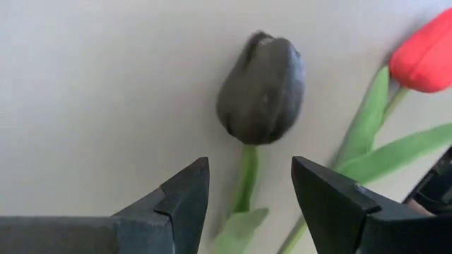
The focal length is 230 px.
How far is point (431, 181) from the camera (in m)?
0.191
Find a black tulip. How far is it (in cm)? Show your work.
Pixel: (259, 101)
Opposite edges: (238, 139), (292, 45)
Span in pixels = sqrt((292 - 238)^2 + (139 - 45)^2) = 108 px
Actual span ≈ 3.8 cm
Depth = focal length * actual span / span in pixels = 230 * 3.8 / 108 = 8.1 cm
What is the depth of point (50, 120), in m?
0.084
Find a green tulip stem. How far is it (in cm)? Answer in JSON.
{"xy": [402, 91], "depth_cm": 13.6}
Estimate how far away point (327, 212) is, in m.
0.074
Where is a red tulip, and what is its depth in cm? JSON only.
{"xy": [421, 60], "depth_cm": 11.8}
